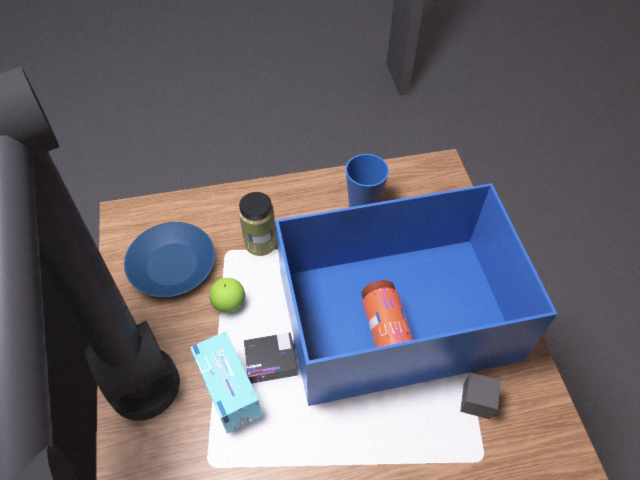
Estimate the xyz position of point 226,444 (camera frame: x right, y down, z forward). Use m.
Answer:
(-0.147, 0.323, 0.934)

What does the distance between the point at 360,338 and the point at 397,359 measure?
0.156 meters

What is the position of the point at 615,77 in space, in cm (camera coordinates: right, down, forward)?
(118.1, -64.9, 236.6)

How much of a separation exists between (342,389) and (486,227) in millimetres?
392

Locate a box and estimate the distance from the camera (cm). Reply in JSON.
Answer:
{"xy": [270, 358], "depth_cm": 98.8}

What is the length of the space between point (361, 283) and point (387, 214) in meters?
0.152

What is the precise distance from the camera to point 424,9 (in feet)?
8.611

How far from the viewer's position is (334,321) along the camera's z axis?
1.056 m

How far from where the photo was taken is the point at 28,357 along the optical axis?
55.0cm

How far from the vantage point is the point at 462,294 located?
1.089 meters

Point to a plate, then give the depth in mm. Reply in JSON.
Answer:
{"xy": [169, 259], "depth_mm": 1129}

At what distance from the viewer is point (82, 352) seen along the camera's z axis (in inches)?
53.52

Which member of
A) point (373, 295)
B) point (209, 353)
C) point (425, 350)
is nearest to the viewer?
point (425, 350)

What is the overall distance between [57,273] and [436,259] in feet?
2.232

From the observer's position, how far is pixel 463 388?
98.3 centimetres

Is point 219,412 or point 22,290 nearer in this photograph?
point 22,290

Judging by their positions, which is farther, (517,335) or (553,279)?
(553,279)

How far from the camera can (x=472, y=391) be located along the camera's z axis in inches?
36.78

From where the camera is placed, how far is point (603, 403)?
1596 mm
